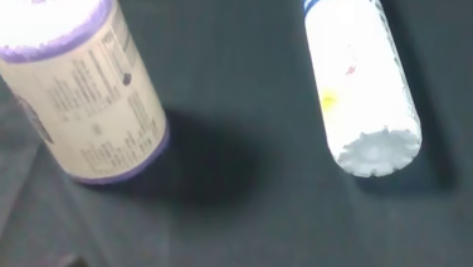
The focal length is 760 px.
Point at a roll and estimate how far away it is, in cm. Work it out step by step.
Position in the image: (71, 72)
Edge pixels: (19, 100), (133, 42)
Span in the image = √((133 - 19)² + (100 - 42)²) = 128 px
Real span ≈ 6.0 cm
Distance = focal length × real span / span in the image = 760 × 6.0 / 128 = 35.6 cm
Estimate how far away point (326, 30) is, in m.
0.43
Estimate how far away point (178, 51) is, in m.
0.50
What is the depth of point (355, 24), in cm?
43.1
